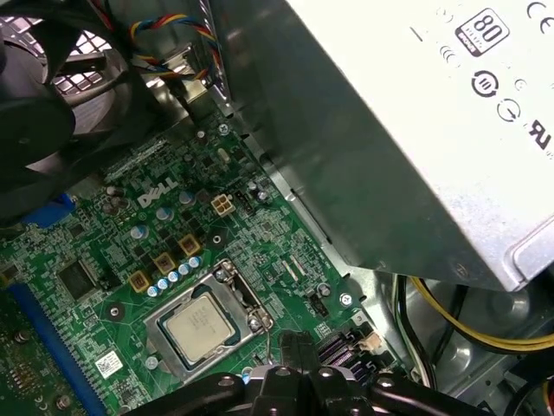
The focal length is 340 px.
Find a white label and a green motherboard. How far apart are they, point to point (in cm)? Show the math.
White label: pixel (108, 364), depth ≈ 20.3 cm
Green motherboard: pixel (189, 204), depth ≈ 21.6 cm
Offset across the image ≈ 10.6 cm
Depth offset = 21.6 - 20.3 = 1.3 cm
Straight-line distance = √(offset across the image² + depth offset²) = √(10.6² + 1.3²) = 10.7 cm
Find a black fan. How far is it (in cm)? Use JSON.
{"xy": [58, 138], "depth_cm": 13.0}
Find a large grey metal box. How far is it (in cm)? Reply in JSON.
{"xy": [401, 113], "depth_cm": 7.9}
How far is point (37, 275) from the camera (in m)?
0.207
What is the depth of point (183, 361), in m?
0.201
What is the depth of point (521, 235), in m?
0.076
